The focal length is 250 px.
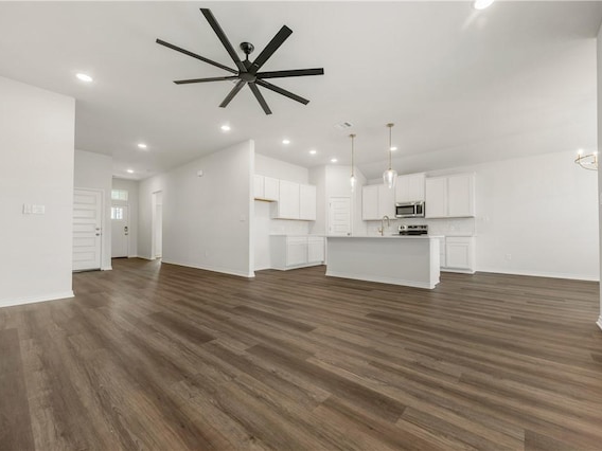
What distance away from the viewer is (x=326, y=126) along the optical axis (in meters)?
4.74

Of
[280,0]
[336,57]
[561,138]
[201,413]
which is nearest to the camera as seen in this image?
[201,413]

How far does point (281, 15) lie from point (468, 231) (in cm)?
626

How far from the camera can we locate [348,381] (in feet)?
5.19

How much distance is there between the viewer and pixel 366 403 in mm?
1368

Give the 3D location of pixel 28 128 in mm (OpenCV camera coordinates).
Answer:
(-3641, -1302, 3630)

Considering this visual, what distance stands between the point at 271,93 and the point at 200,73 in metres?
0.91

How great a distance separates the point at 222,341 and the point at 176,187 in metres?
6.72

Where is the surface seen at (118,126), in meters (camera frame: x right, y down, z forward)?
(-3.39, -1.86, 4.95)

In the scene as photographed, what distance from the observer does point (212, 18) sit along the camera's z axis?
1973mm

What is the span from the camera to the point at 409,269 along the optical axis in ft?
14.3

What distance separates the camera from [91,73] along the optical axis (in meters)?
3.31

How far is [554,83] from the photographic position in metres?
3.16

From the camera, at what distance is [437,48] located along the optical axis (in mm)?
2614

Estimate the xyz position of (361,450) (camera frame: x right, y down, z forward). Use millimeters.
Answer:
(266, 967, 1070)

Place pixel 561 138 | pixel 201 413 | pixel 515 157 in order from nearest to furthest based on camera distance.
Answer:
1. pixel 201 413
2. pixel 561 138
3. pixel 515 157

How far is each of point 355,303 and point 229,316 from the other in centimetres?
158

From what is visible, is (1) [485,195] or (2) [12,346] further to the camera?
(1) [485,195]

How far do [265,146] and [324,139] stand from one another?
4.77ft

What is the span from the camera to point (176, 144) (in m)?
5.89

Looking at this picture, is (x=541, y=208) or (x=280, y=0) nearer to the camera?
(x=280, y=0)

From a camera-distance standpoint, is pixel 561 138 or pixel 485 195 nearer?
pixel 561 138

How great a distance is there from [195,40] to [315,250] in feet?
18.0
